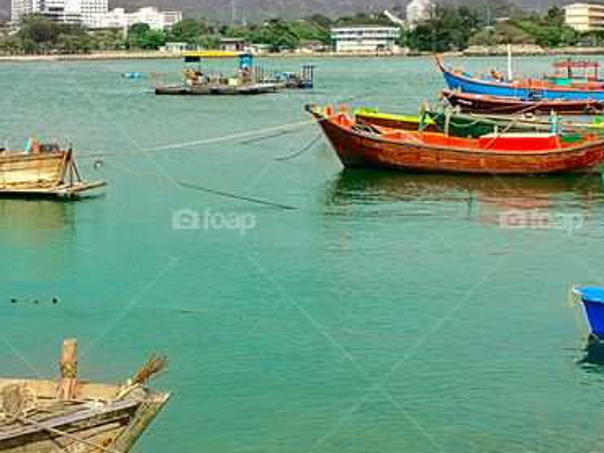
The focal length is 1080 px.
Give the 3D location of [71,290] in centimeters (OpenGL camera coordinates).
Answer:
(-346, -96, -1603)

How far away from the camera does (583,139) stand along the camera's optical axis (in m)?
27.0

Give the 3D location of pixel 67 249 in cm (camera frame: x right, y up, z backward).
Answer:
(-417, -41, -1899)

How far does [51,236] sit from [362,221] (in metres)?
6.17

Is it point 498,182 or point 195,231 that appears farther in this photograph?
point 498,182

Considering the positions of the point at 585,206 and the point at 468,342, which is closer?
the point at 468,342

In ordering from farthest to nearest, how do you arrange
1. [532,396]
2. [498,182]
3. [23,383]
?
1. [498,182]
2. [532,396]
3. [23,383]

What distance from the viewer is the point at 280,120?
47.1m

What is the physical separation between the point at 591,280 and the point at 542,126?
592 inches

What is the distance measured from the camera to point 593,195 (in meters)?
25.5

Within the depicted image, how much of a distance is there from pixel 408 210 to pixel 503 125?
812 cm

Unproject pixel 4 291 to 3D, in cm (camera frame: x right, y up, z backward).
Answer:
(-442, -98, -1578)

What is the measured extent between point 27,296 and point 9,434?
927 cm

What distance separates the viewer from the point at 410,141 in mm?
26522

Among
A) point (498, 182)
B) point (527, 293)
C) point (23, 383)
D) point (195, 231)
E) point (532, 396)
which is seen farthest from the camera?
point (498, 182)

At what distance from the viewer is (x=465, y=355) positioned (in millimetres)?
12996

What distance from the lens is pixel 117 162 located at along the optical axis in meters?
30.5

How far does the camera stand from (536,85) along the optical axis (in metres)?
49.4

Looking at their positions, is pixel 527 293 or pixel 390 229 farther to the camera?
pixel 390 229

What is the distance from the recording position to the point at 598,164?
88.6 ft

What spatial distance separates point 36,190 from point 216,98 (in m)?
39.2

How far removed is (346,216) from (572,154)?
275 inches

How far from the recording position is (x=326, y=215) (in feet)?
73.8
